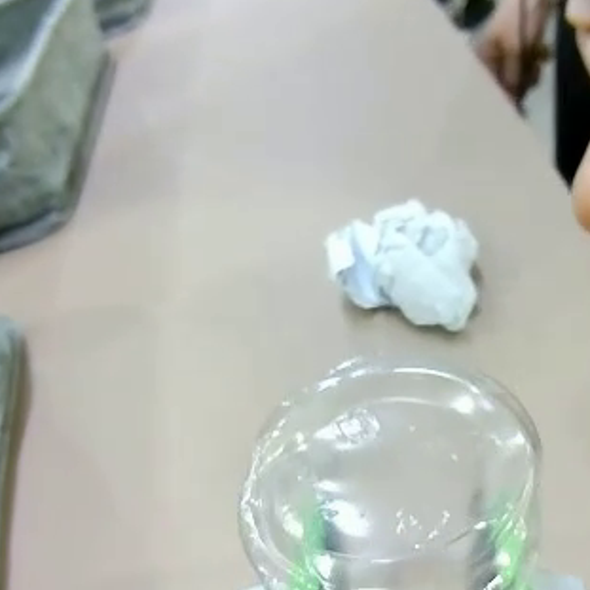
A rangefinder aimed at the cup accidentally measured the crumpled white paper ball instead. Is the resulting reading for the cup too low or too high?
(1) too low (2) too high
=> (2) too high
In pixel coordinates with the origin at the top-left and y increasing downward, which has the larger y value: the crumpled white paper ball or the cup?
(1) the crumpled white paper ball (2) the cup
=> (2) the cup
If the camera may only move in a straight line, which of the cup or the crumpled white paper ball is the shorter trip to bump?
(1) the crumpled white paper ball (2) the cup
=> (2) the cup
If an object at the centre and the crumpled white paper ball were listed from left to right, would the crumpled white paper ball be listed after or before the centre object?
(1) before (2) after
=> (2) after
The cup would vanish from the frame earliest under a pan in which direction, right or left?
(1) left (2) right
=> (1) left
